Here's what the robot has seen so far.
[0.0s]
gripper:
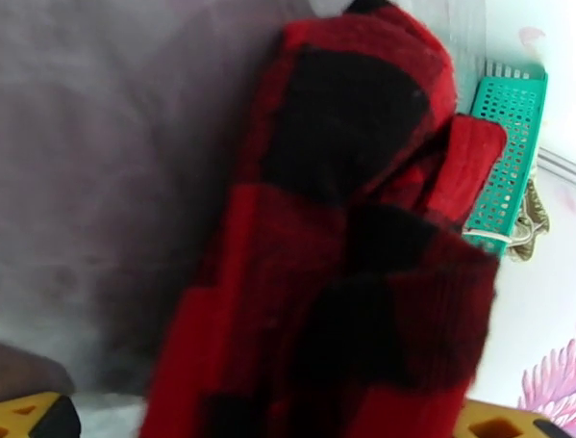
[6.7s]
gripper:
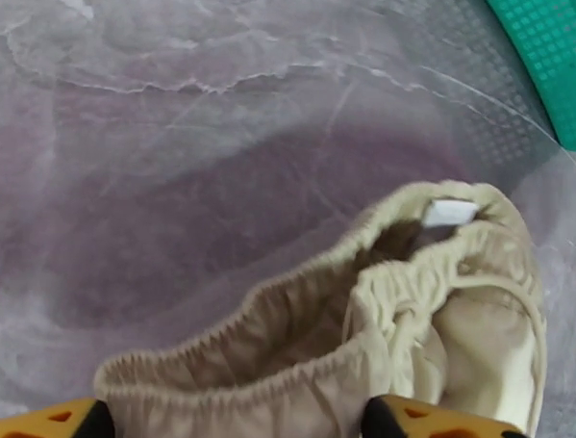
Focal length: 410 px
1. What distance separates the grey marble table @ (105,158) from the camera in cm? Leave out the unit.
15.3
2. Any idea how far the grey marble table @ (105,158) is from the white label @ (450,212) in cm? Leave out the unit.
15.2
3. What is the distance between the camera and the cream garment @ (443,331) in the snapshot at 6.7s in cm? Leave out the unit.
16.8
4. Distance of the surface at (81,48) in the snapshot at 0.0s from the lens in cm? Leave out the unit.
6.1
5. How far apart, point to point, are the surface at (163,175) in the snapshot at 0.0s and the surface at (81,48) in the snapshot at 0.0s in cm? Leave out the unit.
3.8
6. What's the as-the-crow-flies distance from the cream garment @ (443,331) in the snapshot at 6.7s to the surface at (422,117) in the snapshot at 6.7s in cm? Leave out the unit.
13.2
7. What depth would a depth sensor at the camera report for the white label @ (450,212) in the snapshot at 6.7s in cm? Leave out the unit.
17.3
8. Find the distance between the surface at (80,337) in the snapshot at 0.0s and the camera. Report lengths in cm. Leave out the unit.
8.7
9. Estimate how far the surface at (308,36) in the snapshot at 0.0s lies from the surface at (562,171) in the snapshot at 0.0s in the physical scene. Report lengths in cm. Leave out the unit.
77.6
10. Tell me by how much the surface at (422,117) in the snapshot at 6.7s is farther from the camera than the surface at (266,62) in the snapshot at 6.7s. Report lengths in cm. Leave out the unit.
4.4
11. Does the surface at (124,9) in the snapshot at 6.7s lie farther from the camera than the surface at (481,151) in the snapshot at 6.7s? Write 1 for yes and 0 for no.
0
